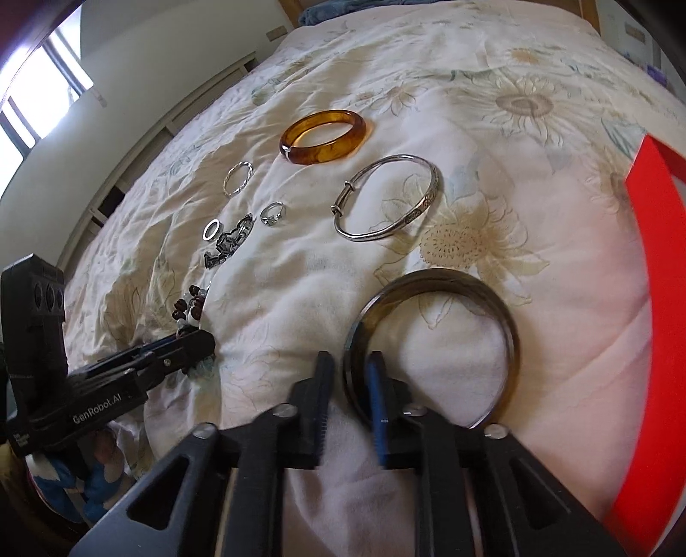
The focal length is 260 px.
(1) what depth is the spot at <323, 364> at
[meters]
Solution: Approximately 0.103 meters
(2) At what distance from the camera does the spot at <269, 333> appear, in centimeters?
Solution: Approximately 12.6 centimeters
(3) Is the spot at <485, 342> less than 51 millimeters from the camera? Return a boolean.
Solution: False
